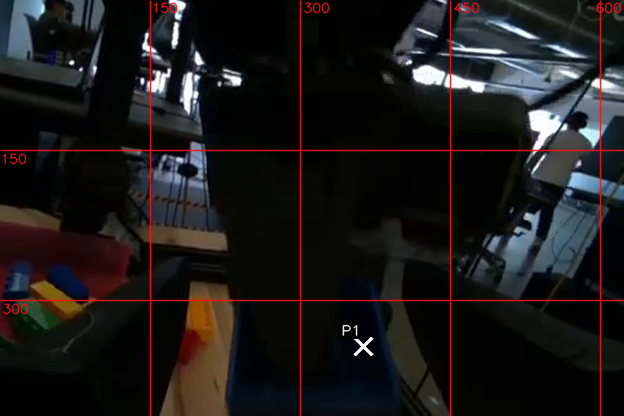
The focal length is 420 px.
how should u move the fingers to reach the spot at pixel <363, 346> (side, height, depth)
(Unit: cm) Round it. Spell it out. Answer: right one centimetre / down one centimetre / back two centimetres
